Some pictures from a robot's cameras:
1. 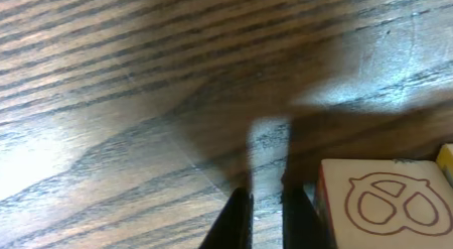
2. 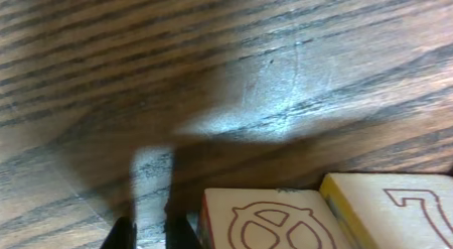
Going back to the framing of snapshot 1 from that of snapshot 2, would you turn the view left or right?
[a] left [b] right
[a]
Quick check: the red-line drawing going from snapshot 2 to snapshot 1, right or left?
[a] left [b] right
[b]
